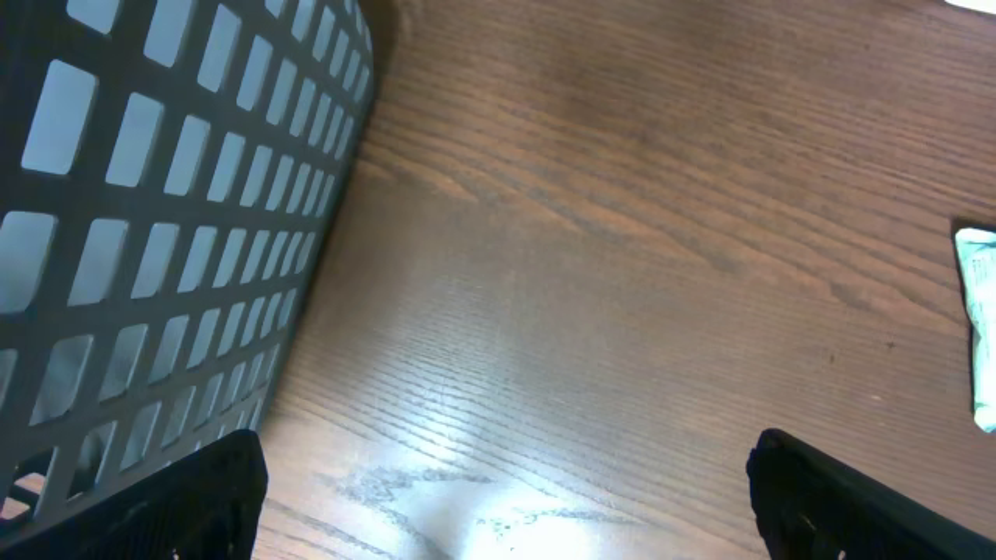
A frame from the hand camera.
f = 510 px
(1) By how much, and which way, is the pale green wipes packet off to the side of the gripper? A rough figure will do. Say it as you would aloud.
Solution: Right three hundred five millimetres.
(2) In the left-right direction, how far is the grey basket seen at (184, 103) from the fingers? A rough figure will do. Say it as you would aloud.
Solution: Left one hundred millimetres.
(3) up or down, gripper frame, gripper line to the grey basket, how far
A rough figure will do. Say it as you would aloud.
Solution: Up fifty-three millimetres.
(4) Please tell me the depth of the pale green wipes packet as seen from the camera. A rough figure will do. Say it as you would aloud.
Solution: Three hundred twenty-three millimetres.
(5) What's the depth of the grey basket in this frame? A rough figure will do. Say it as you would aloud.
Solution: One hundred fifty-nine millimetres.
